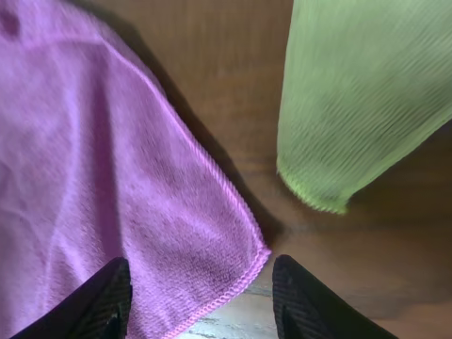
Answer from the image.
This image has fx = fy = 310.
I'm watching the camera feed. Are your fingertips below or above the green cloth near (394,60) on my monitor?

The fingertips appear below the green cloth near (394,60) in the picture.

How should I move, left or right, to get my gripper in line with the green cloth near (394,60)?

Right.

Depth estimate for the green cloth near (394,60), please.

It's roughly 0.122m from the lens.

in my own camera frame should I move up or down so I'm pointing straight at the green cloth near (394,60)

That's a move up.

